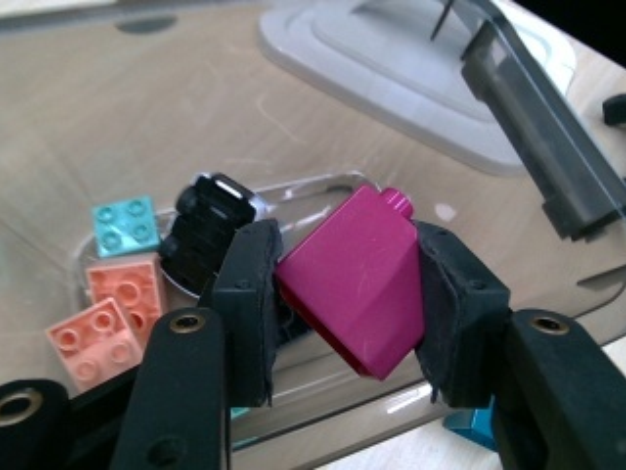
distance camera the spot at column 245, row 398
Report lengths in inches. Answer: I'd say 3.1 in.
distance from camera to the spot at column 188, row 153? Report lengths in inches. Answer: Roughly 11.1 in.
How far does the spot at column 581, row 241 lie from the point of view of this shot? Report lengths in inches. Answer: Close to 6.3 in.
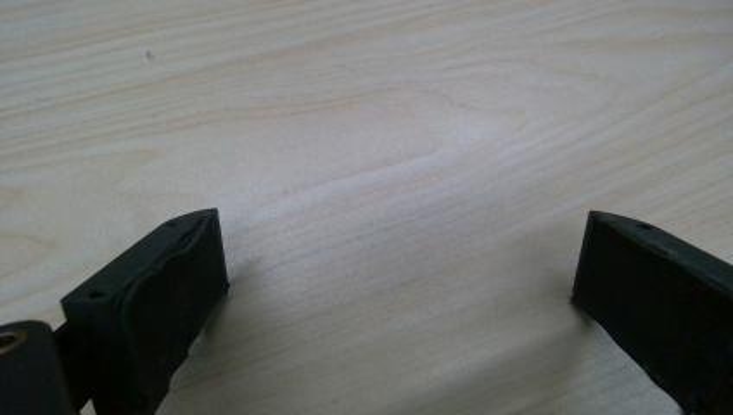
distance camera the spot at column 203, row 177
Report lengths in inches. Answer: I'd say 4.6 in.
distance from camera to the spot at column 465, row 370? Report lengths in inches. Answer: Roughly 3.6 in.
How far does the spot at column 291, row 322 lie from the point of view of this shot? Report lengths in inches. Answer: Close to 3.8 in.
